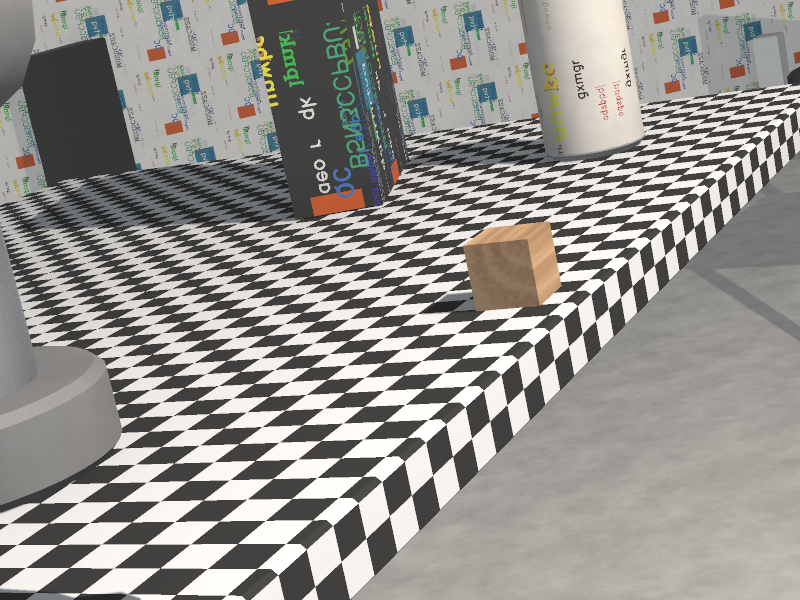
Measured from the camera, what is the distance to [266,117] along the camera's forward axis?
13.232ft

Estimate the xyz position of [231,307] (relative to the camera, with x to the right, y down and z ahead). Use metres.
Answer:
(-0.088, 0.004, 0.866)

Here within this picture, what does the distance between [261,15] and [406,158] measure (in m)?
0.204

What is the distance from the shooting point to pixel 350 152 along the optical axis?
1058 millimetres

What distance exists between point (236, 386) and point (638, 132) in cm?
45.4

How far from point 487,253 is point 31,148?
3.328 meters

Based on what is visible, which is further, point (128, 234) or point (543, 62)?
point (128, 234)

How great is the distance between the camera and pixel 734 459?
2291mm

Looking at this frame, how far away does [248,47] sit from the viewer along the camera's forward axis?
3992 millimetres

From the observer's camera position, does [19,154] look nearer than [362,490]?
No

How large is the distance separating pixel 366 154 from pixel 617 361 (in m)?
1.834

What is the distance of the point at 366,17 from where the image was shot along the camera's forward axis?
3.703ft

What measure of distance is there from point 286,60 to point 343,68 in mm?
36

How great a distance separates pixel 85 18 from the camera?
389.9 cm

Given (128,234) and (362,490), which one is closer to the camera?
(362,490)

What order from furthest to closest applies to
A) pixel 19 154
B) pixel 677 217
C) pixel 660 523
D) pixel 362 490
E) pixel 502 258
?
pixel 19 154 > pixel 660 523 > pixel 677 217 > pixel 502 258 > pixel 362 490

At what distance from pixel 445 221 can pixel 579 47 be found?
0.165 meters

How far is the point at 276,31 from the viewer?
1043mm

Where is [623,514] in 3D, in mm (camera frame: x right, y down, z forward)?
(293, 281, 2181)

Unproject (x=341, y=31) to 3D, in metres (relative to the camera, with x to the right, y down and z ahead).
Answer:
(-0.036, -0.167, 1.039)

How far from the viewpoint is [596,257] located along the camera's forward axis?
2.657 ft

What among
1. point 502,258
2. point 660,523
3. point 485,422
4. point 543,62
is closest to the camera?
point 485,422

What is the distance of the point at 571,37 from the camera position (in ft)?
3.456
